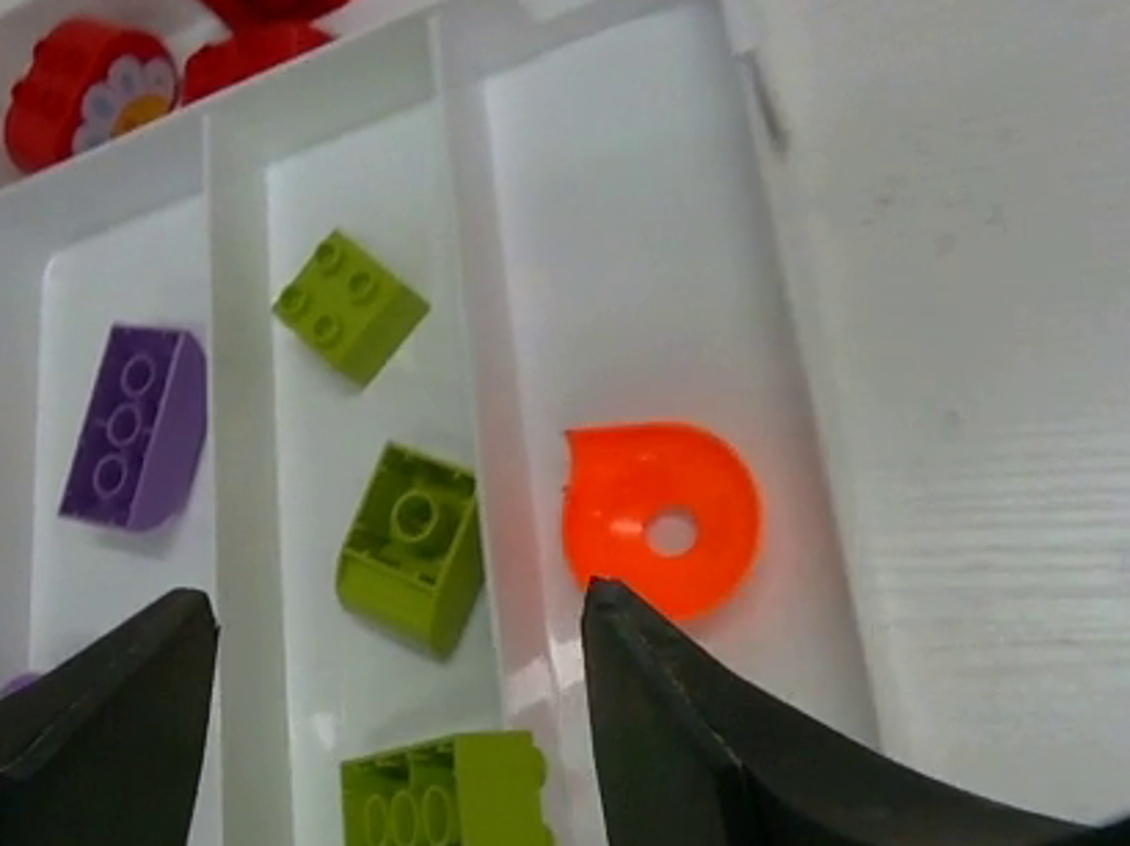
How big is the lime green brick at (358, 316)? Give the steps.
True span ≈ 3.5 cm
Edges: (304, 271), (397, 348)
Span in the image = √((397 - 304)² + (348 - 271)²) = 121 px
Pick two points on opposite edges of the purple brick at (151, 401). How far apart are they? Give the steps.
True span ≈ 6.3 cm
Edges: (116, 528), (172, 329)
Span in the image = √((172 - 116)² + (528 - 329)²) = 207 px
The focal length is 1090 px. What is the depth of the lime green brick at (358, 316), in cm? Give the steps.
Distance from the camera = focal length · true span / span in the image = 1090 · 3.5 / 121 = 31.5 cm
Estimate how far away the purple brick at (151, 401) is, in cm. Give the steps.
Distance from the camera = focal length · true span / span in the image = 1090 · 6.3 / 207 = 33.2 cm
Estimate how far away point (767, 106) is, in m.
0.266
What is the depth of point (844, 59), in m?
0.284
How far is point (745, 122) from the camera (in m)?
0.287
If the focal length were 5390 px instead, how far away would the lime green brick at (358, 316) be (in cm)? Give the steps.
Distance from the camera = focal length · true span / span in the image = 5390 · 3.5 / 121 = 155.9 cm
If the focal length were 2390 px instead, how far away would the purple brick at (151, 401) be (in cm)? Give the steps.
Distance from the camera = focal length · true span / span in the image = 2390 · 6.3 / 207 = 72.7 cm
